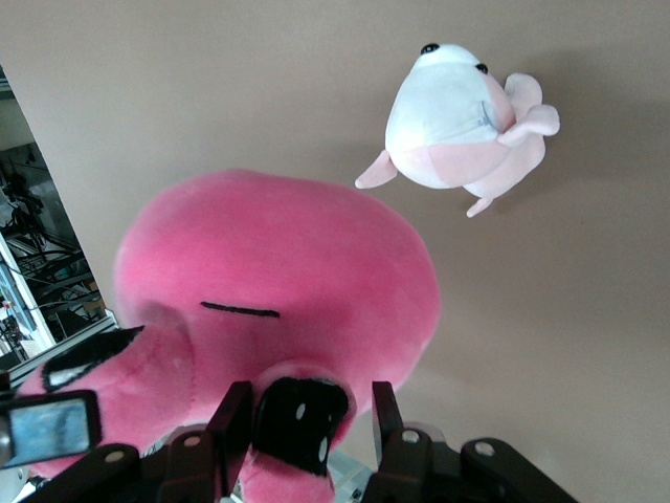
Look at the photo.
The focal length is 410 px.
Estimate depth: the surface at (x=209, y=257). Give it in metres. Tell me briefly.
Close to 0.179 m.
Is the surface at (x=400, y=36) out past 0.2 m from the camera? True or false?
True
Checking: how far is the surface at (x=439, y=397) from my camera right now, in metres? Tell me briefly.
Looks like 0.648 m.
